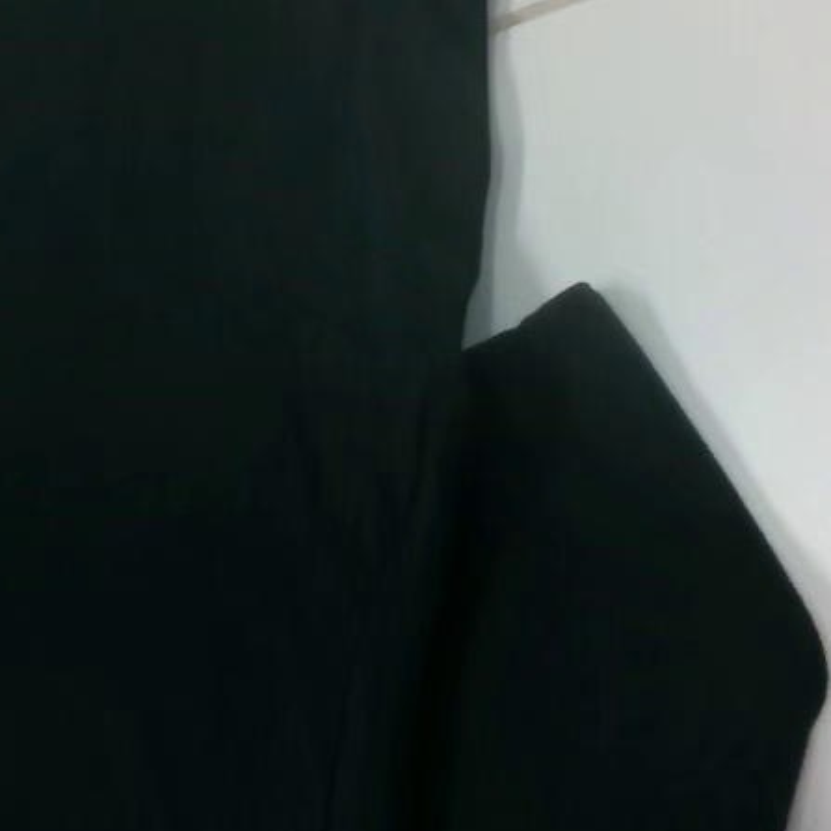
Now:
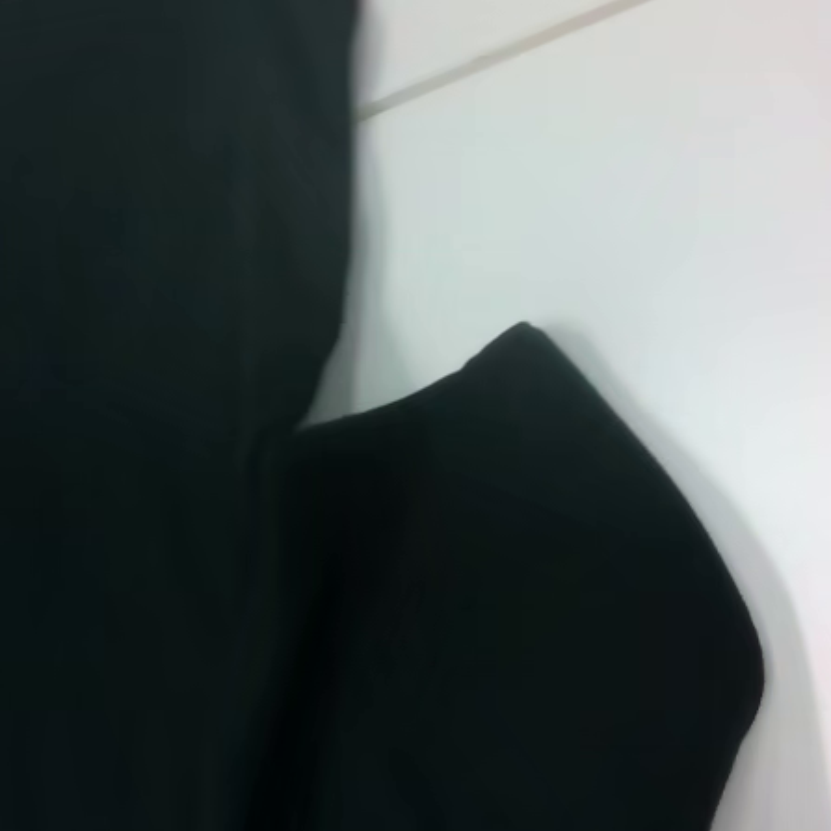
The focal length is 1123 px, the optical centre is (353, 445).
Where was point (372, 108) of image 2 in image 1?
[510, 19]
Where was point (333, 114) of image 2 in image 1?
[468, 22]
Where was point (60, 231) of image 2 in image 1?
[166, 135]
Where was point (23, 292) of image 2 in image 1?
[128, 199]
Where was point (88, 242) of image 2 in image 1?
[197, 149]
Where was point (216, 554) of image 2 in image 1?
[343, 486]
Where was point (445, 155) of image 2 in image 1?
[591, 73]
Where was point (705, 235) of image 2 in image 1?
out of view
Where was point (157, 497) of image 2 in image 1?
[278, 423]
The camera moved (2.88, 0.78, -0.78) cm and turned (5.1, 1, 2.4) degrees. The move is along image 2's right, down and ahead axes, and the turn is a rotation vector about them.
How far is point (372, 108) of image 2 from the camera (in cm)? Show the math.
Match in image 1: (510, 19)
Lens distortion: small
Corrected for the turn = (510, 19) rotated by (-5.1, -1, -2.4) degrees = (470, 125)
Parallax in x = 470 - 372 = 98 px
Pixels from centre = 470 - 353 = 117 px
Depth = (focal length × move right - pixels from centre × move ahead) / parallax = (1123 × 2.88 - 117 × (-0.78)) / 98 = (3234.24 - (-91.26)) / 98 = 3325.5 / 98 = 33.9 cm
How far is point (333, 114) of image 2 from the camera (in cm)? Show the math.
Match in image 1: (468, 22)
Lens distortion: small
Corrected for the turn = (468, 22) rotated by (-5.1, -1, -2.4) degrees = (430, 129)
Parallax in x = 430 - 333 = 97 px
Pixels from centre = 430 - 353 = 77 px
Depth = (focal length × move right - pixels from centre × move ahead) / parallax = (1123 × 2.88 - 77 × (-0.78)) / 97 = (3234.24 - (-60.06)) / 97 = 3294.3 / 97 = 34.0 cm
